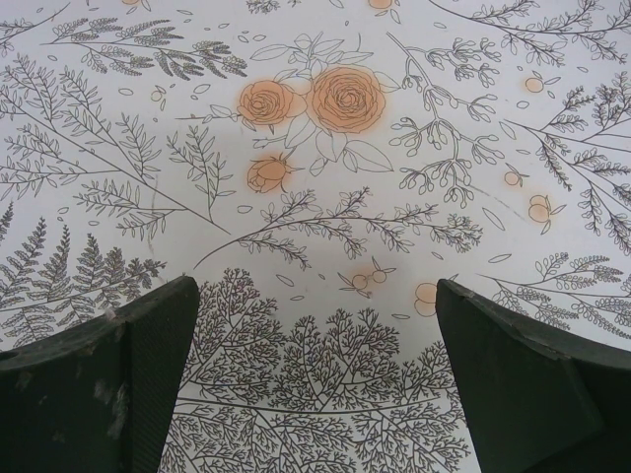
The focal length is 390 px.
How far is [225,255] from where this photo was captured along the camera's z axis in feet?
0.582

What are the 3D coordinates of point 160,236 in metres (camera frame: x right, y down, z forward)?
(-0.071, -0.001, 0.180)

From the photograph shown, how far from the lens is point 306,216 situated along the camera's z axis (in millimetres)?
181

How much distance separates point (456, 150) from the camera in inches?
7.42

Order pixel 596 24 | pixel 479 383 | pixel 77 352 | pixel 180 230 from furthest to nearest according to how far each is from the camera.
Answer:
pixel 596 24, pixel 180 230, pixel 479 383, pixel 77 352

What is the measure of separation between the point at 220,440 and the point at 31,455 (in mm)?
101

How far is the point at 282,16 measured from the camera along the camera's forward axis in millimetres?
211

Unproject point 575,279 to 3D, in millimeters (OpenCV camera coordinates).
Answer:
(118, 19, 172)

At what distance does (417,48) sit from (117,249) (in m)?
0.183

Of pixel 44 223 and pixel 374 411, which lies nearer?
pixel 374 411

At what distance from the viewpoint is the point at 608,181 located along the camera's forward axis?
183 mm

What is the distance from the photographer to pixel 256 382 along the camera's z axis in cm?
16.3

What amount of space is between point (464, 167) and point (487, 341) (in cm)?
10.8

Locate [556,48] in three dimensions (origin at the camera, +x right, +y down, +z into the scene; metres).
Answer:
(0.130, -0.100, 0.202)

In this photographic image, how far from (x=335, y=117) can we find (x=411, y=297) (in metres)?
0.095

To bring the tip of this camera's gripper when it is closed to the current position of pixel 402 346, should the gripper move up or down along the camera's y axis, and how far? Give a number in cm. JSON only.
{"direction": "down", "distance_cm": 2.8}

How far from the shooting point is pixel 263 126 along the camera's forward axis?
194mm

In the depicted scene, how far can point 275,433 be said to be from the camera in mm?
158

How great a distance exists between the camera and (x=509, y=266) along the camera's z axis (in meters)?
0.174

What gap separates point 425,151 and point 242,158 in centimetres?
9.0

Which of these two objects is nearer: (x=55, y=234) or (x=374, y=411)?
(x=374, y=411)

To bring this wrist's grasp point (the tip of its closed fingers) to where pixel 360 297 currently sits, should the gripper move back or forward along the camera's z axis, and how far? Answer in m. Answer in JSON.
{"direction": "forward", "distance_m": 0.022}

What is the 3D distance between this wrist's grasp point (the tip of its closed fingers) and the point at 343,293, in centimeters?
2.7

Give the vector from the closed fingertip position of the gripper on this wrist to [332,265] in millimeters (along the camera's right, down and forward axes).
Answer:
(8, -6, 26)

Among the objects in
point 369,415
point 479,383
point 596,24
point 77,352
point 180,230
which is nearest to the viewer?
point 77,352

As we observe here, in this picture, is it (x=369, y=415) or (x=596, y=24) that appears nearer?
(x=369, y=415)
